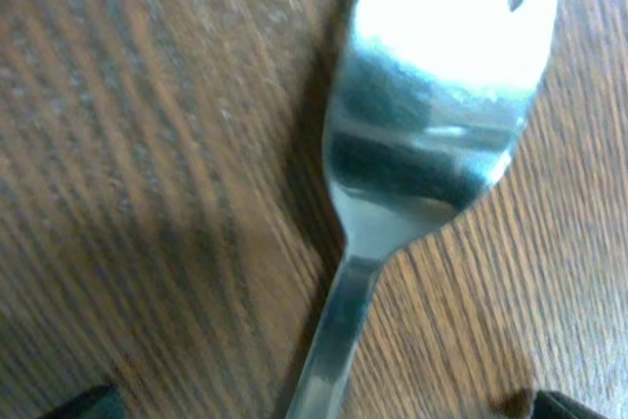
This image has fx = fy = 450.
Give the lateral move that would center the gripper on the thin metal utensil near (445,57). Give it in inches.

0.6 inches to the right

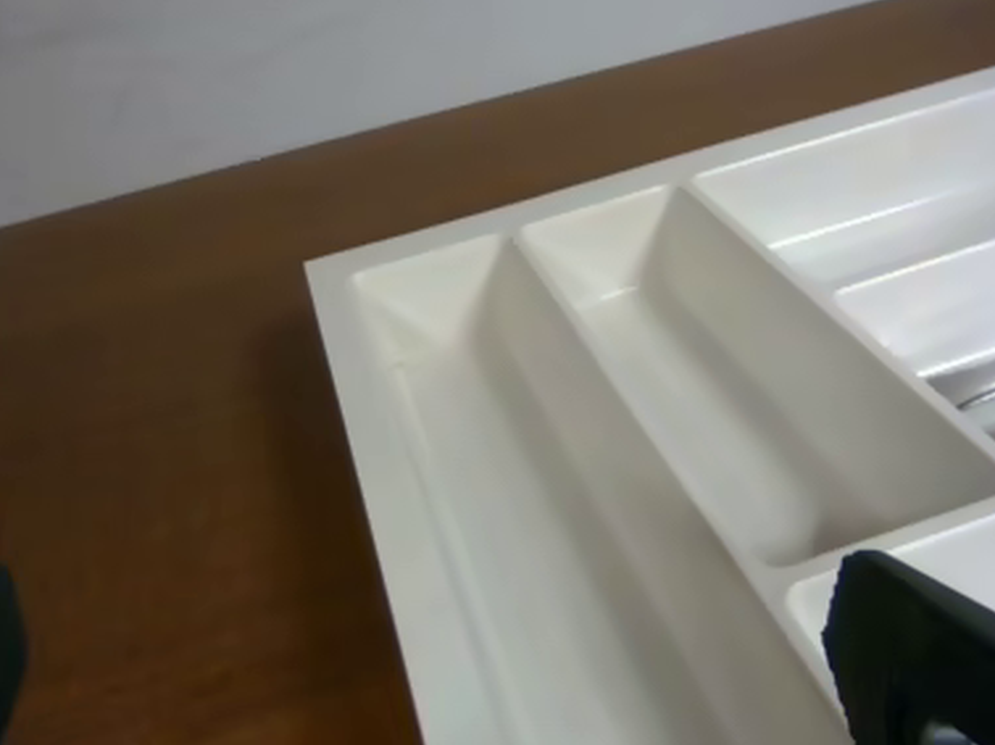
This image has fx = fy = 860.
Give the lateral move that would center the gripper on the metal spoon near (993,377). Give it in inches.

8.3 inches to the right

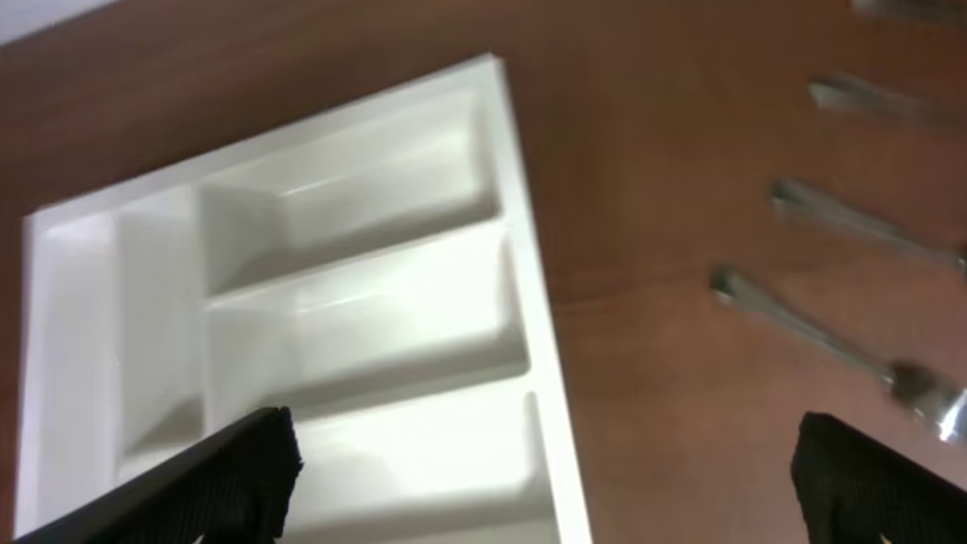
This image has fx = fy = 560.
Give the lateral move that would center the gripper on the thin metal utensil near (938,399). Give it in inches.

9.0 inches to the right

